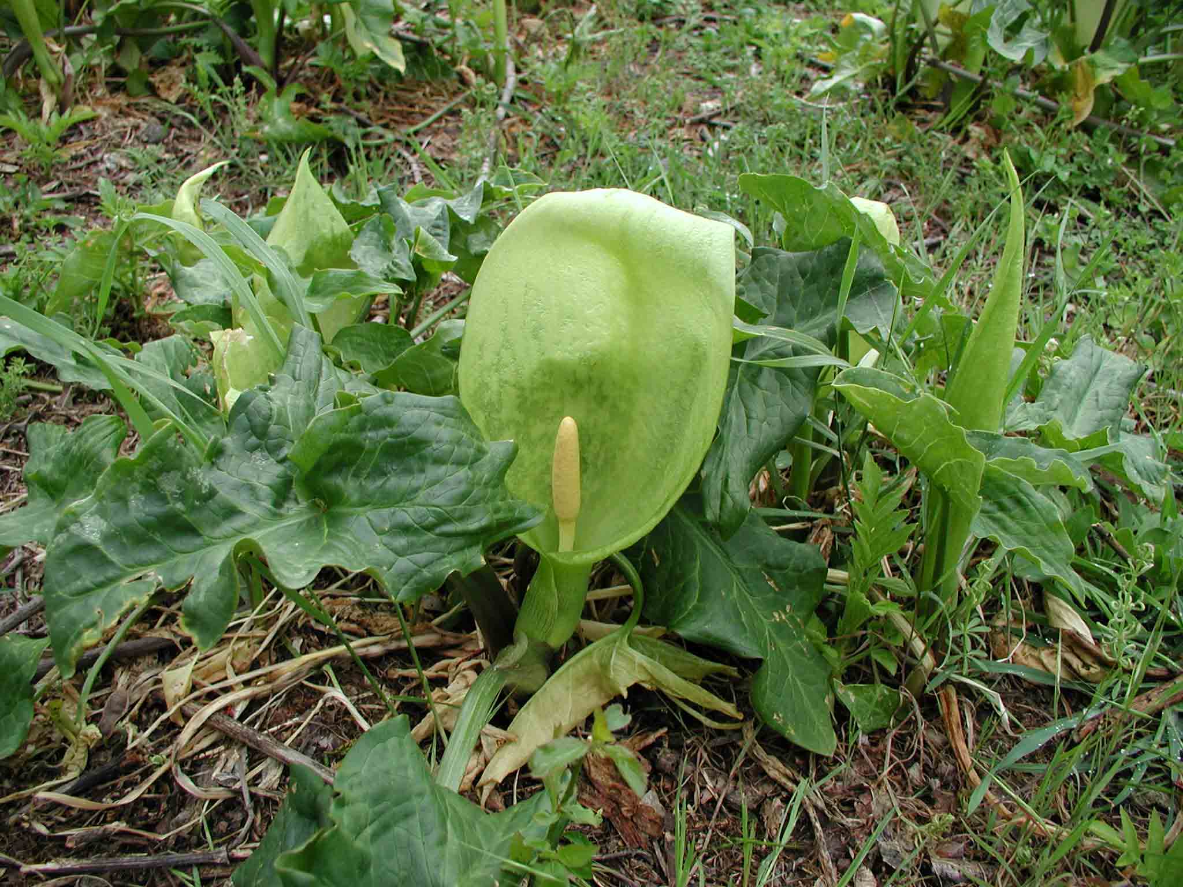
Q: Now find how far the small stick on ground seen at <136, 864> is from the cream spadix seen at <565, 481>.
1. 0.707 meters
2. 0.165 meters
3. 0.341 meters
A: 3
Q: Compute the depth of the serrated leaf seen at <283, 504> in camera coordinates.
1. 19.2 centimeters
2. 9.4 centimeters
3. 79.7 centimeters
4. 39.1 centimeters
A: 3
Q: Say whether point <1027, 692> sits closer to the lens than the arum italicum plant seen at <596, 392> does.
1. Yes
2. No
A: 2
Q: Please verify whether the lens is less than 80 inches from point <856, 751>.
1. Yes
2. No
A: 1
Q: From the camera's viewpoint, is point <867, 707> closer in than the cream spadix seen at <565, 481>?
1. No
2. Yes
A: 1
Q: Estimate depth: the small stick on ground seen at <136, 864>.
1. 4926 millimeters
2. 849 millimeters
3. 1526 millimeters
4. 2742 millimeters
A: 2
